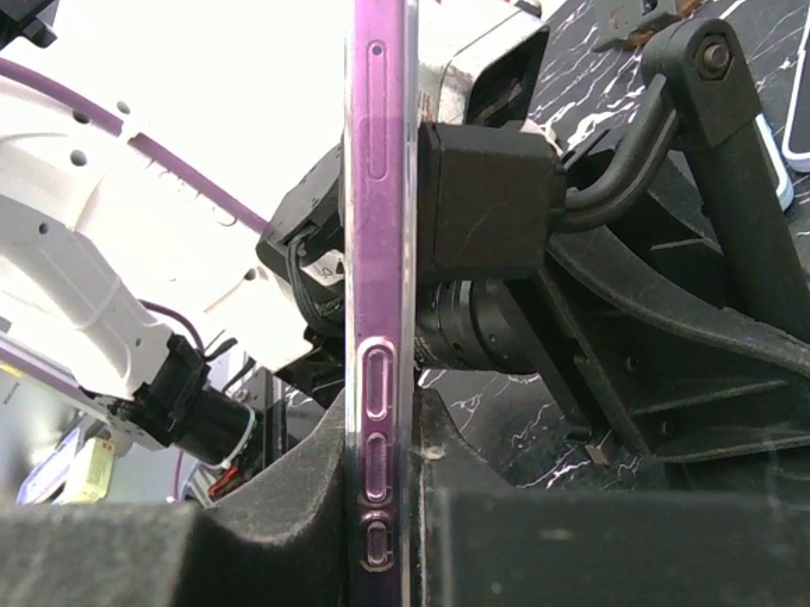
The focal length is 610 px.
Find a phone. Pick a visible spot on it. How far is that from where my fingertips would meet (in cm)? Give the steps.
Where the fingertips would meet: pixel (391, 400), depth ≈ 14.9 cm
Phone: pixel (384, 38), depth ≈ 8.4 cm
Forward = object depth - fingertip depth = 8.4 - 14.9 = -6.5 cm
Right of the fingertips ≈ 0.2 cm
Down from the fingertips ≈ -5.8 cm
Total distance = √(forward² + right² + down²) = √((-6.5)² + 0.2² + (-5.8)²) = 8.7 cm
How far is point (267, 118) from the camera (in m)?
0.718
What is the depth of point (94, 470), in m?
0.811
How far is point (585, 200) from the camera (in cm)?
14.8
